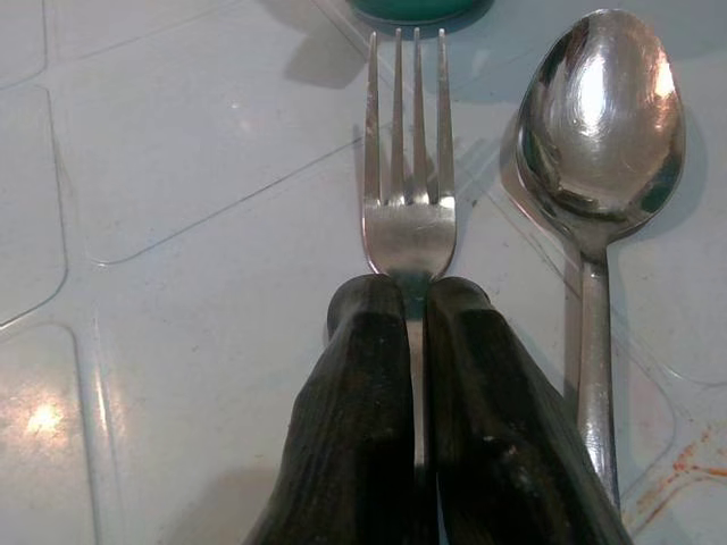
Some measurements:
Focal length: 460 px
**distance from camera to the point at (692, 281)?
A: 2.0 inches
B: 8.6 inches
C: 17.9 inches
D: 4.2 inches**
D

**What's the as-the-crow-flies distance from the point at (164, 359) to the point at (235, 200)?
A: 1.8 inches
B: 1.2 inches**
A

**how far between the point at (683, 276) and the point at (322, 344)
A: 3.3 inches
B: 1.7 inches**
A

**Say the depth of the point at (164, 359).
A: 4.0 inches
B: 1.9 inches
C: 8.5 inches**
A

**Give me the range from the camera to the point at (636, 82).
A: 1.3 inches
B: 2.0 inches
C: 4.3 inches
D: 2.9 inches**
C

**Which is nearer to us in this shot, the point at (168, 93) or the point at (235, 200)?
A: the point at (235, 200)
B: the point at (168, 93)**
A

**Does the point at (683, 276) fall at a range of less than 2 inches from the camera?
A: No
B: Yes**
A

